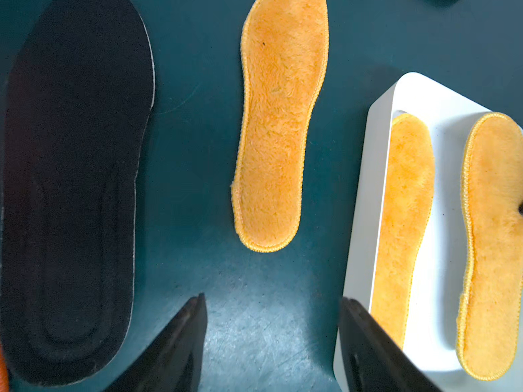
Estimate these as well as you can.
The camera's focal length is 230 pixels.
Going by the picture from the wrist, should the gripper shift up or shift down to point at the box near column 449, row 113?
up

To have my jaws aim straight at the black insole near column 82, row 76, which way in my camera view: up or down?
up

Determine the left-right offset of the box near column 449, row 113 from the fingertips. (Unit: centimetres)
right by 17.7 cm

